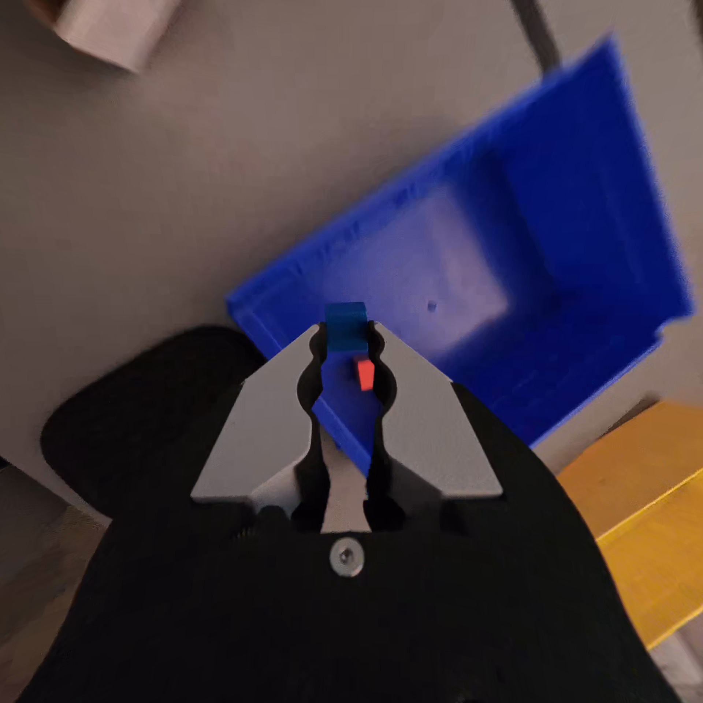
### quick check: the blue bin at pixel (494, 274) or the blue cube at pixel (345, 326) closer to cam?
the blue cube

### I'd like the distance from the camera to the yellow bin at pixel (643, 506). Report lengths in m.
0.313 metres

### Point (311, 178) vs point (654, 611): is the first one nearer the camera?
yes

### Give me the direct distance from the yellow bin at pixel (643, 506) to the blue cube at pixel (345, 326). Report lengths in m.
0.399 metres

### What depth would a depth sensor at the camera report for point (246, 309), in m?
0.213 metres

### point (294, 32) further than 0.46 metres from cam
no

### Do you think point (331, 220) or point (12, 662) is closer to the camera?
point (331, 220)

